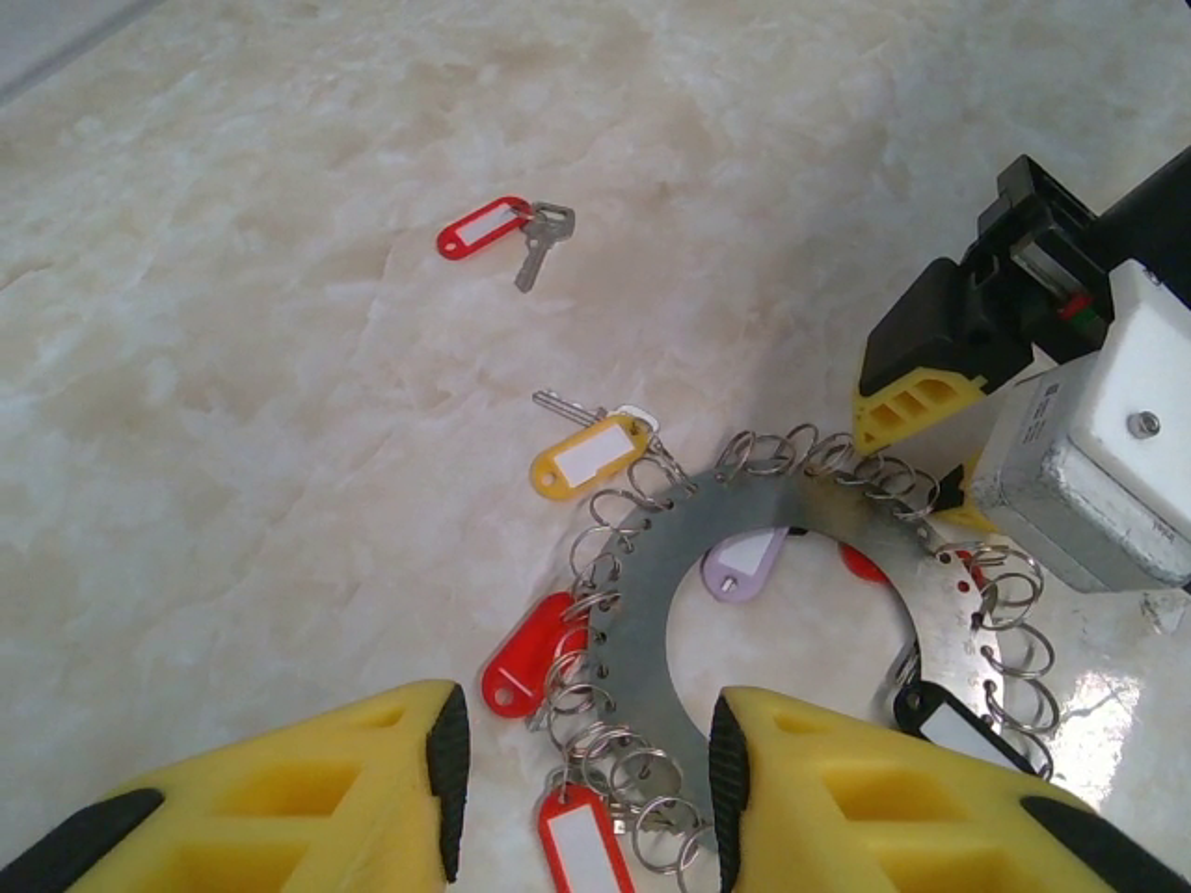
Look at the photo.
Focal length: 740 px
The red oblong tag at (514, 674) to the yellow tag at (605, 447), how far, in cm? They're about 9.4 cm apart.
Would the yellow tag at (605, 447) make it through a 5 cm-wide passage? yes
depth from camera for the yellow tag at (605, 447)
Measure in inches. Estimated at 11.4 in.
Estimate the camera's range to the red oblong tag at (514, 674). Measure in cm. The camera is 24.9 cm from the red oblong tag at (514, 674).
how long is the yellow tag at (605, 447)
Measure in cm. Roughly 5.1 cm.
